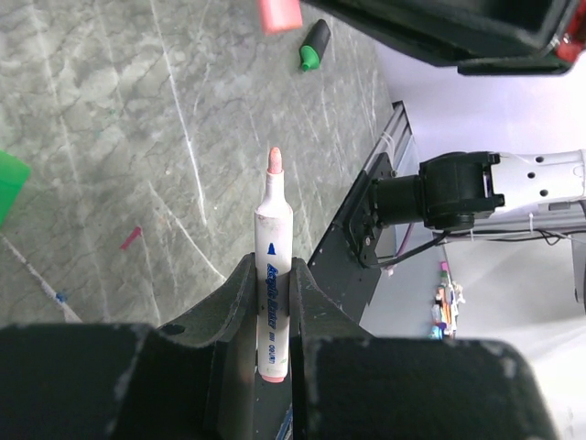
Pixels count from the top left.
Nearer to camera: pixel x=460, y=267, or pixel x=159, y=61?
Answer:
pixel x=159, y=61
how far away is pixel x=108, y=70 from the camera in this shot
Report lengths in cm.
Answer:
~20 centimetres
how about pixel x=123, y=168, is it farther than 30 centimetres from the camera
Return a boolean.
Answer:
false
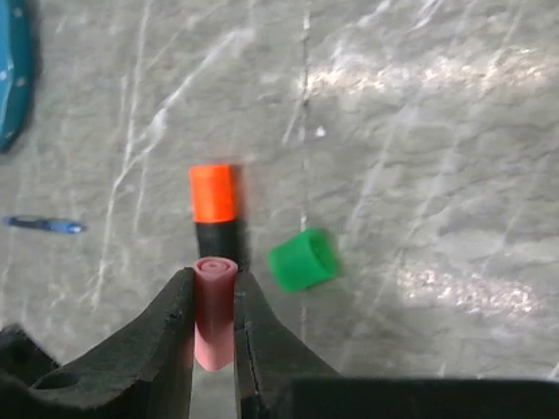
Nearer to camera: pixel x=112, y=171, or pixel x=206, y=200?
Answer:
pixel x=206, y=200
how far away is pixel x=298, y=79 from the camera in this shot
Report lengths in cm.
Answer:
~28 centimetres
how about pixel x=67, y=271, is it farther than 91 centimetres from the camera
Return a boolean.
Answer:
false
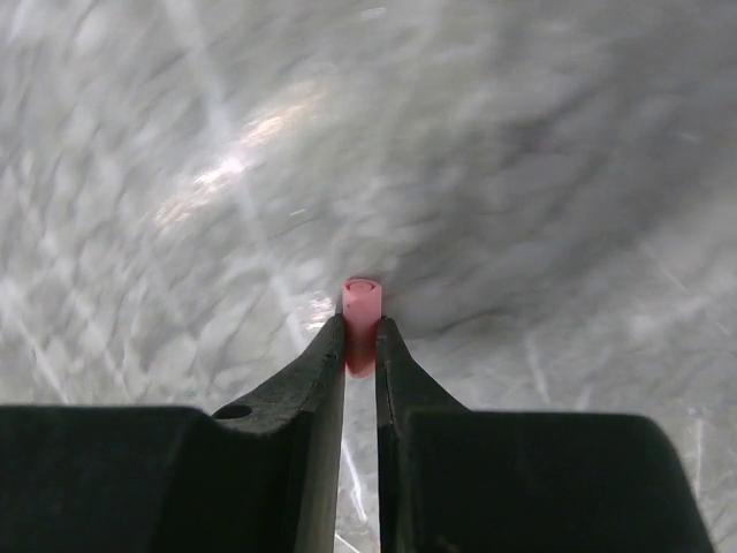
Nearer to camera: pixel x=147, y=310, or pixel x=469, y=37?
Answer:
pixel x=469, y=37
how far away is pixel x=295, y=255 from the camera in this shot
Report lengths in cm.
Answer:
~14 centimetres
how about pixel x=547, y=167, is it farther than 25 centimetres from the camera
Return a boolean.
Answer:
false
